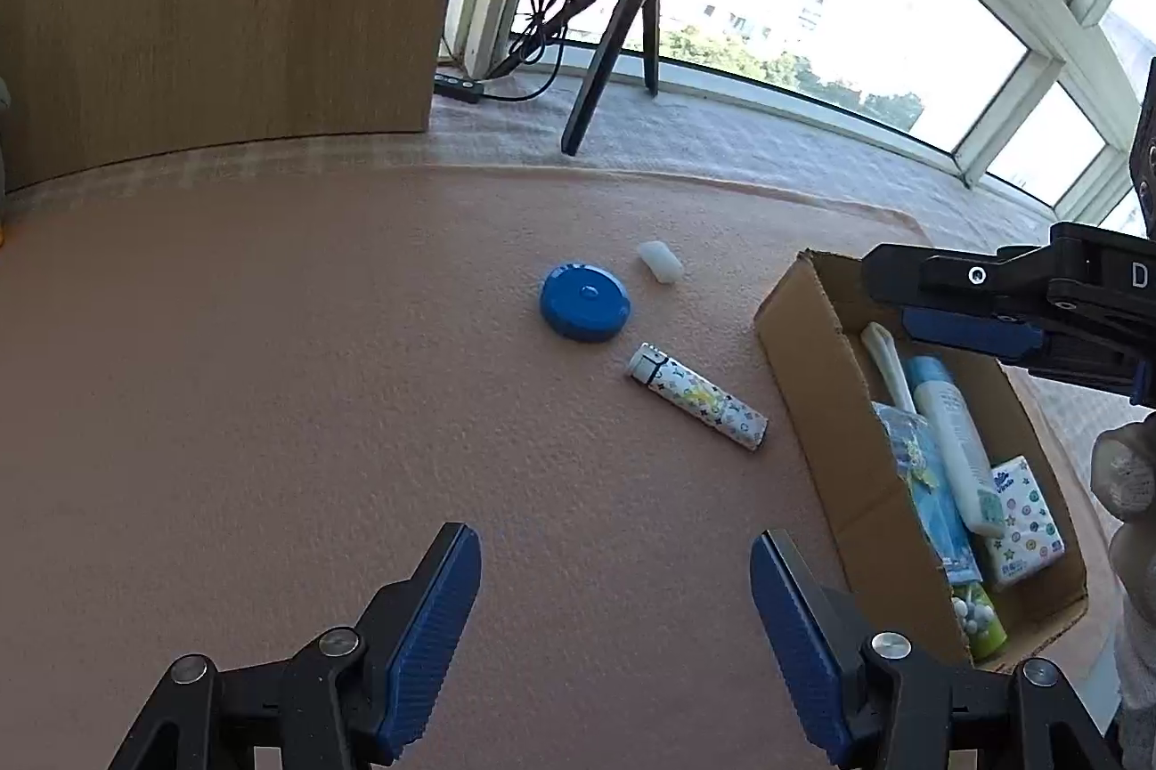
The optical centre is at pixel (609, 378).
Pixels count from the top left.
What is the position of the patterned white tube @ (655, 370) expressed in the camera frame? Axes: x right, y forward, z up. Answer in centimetres. (2.1, 28.8, 1.0)
Using a camera-centered coordinate system with x right, y forward, z up, where is the round blue disc, in centimetres? (-1.6, 29.5, 4.7)
